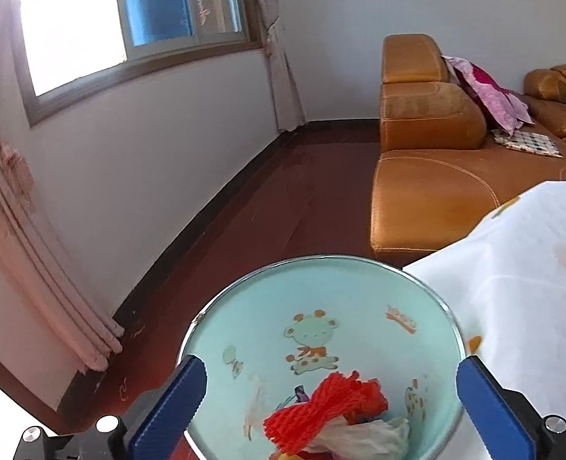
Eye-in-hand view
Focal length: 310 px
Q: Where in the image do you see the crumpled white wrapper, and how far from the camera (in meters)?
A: [371, 443], 0.22 m
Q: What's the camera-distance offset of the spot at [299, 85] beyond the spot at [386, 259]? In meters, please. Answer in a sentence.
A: Behind the spot at [386, 259], at a greater camera distance, sits the spot at [299, 85], by 1.62 m.
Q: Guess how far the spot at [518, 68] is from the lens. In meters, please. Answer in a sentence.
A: From the lens, the spot at [518, 68] is about 1.74 m away.
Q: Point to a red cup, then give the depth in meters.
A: This photo doesn't show any red cup.
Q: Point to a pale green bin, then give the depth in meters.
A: [249, 303], 0.29 m
